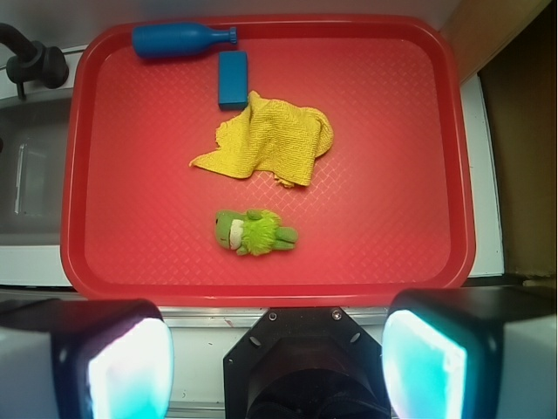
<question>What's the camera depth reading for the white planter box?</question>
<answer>I'd need a view that shows the white planter box, and this one doesn't.</answer>
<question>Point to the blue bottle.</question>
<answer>x=179, y=39</answer>
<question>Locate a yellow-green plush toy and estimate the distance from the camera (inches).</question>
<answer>x=254, y=232, 11.1 in</answer>
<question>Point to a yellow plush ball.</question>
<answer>I don't see any yellow plush ball in this image.</answer>
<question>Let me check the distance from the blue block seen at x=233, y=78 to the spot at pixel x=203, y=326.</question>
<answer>10.4 in.</answer>
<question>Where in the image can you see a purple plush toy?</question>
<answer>I'd need a view that shows the purple plush toy, and this one doesn't.</answer>
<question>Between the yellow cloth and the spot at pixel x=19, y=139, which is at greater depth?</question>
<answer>The spot at pixel x=19, y=139.</answer>
